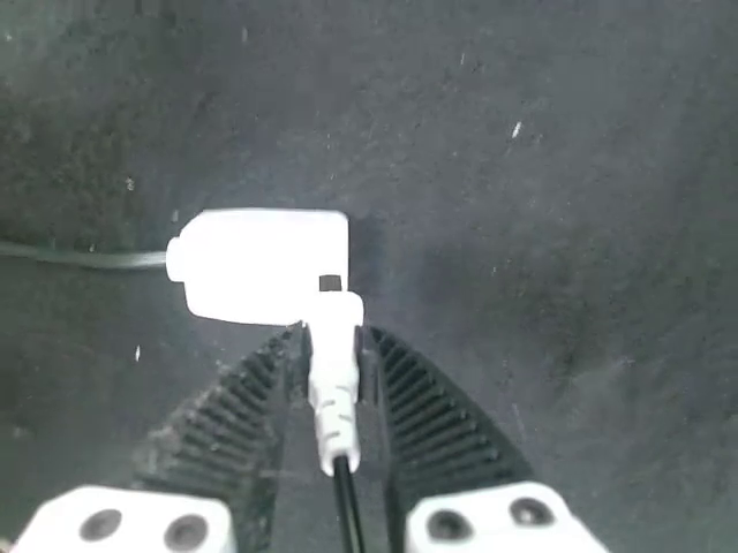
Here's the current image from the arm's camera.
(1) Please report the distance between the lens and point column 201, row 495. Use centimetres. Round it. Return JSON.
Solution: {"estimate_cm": 8}
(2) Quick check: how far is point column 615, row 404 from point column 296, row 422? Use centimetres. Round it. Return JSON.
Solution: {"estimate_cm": 12}
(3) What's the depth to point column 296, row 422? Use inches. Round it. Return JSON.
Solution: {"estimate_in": 8}
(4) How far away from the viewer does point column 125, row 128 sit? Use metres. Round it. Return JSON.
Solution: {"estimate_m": 0.15}
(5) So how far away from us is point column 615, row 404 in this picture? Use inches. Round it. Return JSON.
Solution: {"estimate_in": 8}
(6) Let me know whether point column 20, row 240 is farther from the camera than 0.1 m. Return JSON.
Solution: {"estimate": true}
